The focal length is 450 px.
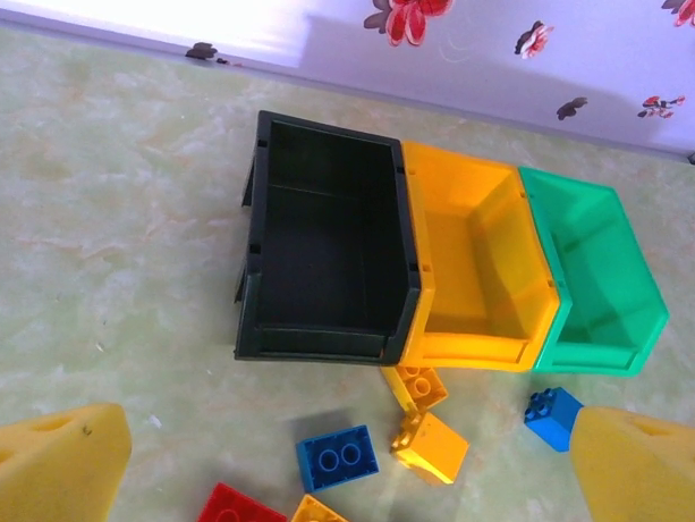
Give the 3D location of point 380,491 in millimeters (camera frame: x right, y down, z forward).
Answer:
(23, 163, 314)

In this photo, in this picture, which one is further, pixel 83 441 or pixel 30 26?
pixel 30 26

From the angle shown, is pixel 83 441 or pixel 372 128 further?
pixel 372 128

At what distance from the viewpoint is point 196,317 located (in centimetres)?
32.9

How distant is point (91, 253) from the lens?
1.063ft

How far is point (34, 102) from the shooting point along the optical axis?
0.366 metres

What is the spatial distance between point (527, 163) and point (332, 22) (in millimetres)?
289

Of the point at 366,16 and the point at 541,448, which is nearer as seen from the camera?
the point at 541,448

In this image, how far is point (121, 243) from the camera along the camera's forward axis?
13.22 inches

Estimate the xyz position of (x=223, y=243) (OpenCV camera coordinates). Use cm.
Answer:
(-10.1, -1.4, 36.5)

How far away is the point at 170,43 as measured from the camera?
45.7 centimetres

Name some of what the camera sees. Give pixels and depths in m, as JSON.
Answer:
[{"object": "yellow lego", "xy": [416, 387], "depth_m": 0.338}, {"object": "blue lego", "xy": [337, 457], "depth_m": 0.294}, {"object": "black bin", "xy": [327, 343], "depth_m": 0.312}]

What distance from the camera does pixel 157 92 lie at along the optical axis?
1.362 ft

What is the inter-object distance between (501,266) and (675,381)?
24.4cm

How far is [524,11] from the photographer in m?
0.478

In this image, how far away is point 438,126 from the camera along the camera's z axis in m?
0.531

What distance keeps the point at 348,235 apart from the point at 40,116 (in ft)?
0.906

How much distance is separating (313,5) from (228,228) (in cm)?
24.8
